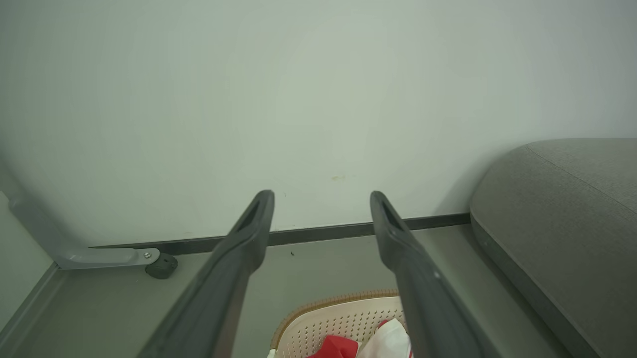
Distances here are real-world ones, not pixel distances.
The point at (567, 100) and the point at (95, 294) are 118.2 cm apart.
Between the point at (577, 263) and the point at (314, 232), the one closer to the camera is the point at (577, 263).
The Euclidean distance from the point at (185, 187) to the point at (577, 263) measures 77.5 cm.
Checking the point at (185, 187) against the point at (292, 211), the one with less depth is the point at (185, 187).
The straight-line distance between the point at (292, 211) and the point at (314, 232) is 10.0 cm.
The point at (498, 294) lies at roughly 57.4 cm from the camera.
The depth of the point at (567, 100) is 53.4 cm.
